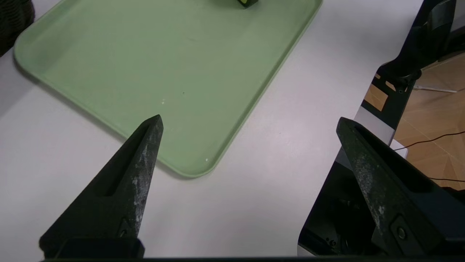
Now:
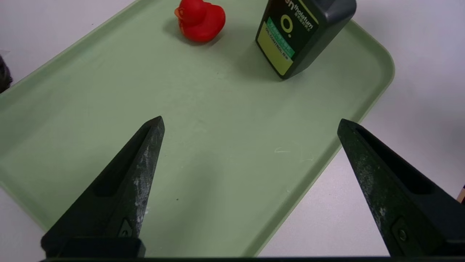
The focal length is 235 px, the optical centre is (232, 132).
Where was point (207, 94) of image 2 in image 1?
[192, 19]
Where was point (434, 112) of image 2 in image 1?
[352, 26]
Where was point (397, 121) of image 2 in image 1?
[328, 33]
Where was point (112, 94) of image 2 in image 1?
[119, 22]
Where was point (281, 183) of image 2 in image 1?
[253, 76]
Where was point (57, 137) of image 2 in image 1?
[83, 54]
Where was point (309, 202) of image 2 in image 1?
[274, 88]
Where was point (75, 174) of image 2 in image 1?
[103, 79]
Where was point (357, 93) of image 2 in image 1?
[299, 15]
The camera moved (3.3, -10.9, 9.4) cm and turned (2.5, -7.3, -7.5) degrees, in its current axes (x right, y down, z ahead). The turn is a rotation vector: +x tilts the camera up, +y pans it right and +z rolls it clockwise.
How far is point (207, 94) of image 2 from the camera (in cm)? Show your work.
In image 1: (192, 19)
Lens distortion: small
Without the rotation = (192, 19) rotated by (-2.5, 7.3, 7.5) degrees = (237, 30)
Disparity in y = 30 − 94 = -64 px
Pixels from centre = 30 − 132 = -102 px
Depth = (focal length × move down − pixels from centre × move ahead) / disparity = (235 × (-10.9) − (-102) × 9.4) / (-64) = (-2561.5 − (-958.8)) / (-64) = -1602.7 / (-64) = 25.0 cm
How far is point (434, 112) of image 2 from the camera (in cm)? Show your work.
In image 1: (352, 26)
Lens distortion: small
Without the rotation = (352, 26) rotated by (-2.5, 7.3, 7.5) degrees = (403, 50)
Disparity in y = 50 − 112 = -62 px
Pixels from centre = 50 − 132 = -82 px
Depth = (focal length × move down − pixels from centre × move ahead) / disparity = (235 × (-10.9) − (-82) × 9.4) / (-62) = (-2561.5 − (-770.8)) / (-62) = -1790.7 / (-62) = 28.9 cm
